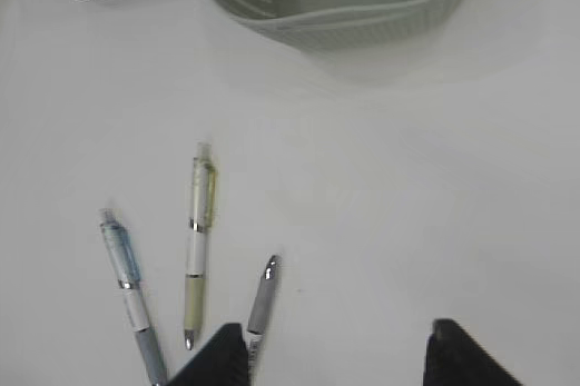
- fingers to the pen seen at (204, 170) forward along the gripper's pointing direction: 0.27 m
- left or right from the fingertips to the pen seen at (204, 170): Left
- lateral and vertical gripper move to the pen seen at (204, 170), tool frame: 0.09 m to the left / 0.05 m down
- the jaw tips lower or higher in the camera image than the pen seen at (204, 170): Lower
